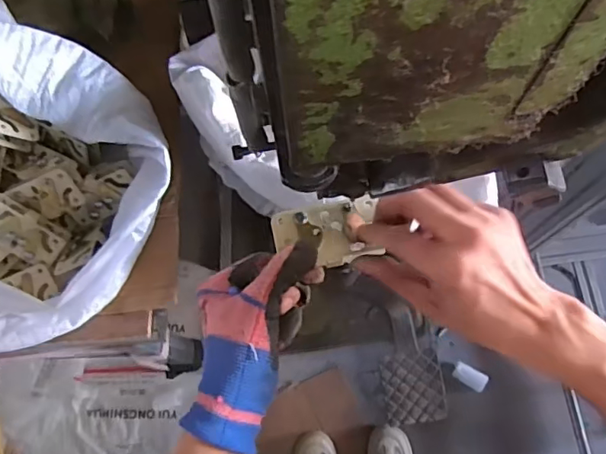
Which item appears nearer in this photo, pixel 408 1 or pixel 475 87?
pixel 408 1

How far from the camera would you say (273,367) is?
0.368m

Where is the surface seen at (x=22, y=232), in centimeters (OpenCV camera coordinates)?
(-27.3, 0.6, 52.8)

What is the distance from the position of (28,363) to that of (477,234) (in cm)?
117.4

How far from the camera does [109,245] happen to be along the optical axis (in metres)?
0.476

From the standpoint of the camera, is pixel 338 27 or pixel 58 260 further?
pixel 58 260

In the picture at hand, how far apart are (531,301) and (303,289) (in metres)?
0.157

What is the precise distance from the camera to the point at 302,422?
1.350 m

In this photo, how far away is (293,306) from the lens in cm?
39.9

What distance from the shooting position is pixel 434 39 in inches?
5.72

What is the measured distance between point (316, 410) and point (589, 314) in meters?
1.110

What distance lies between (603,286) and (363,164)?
120.7cm

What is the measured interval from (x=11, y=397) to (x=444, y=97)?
4.644 ft

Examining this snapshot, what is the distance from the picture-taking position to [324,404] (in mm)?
1358

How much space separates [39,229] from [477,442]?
1160 mm

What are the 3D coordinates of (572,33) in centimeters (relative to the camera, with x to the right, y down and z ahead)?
(7.5, -5.4, 15.2)

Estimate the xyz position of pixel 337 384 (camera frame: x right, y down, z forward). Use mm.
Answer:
(87, 397, 1367)

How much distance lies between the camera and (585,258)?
1.299 m

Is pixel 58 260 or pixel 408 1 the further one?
pixel 58 260

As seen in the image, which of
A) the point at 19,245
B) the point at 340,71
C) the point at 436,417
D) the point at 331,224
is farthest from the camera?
the point at 436,417

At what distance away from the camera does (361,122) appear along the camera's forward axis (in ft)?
0.594

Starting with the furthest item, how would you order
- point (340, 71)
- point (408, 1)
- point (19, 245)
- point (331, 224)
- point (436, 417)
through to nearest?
point (436, 417) > point (19, 245) > point (331, 224) > point (340, 71) > point (408, 1)

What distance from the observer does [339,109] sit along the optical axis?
0.171m
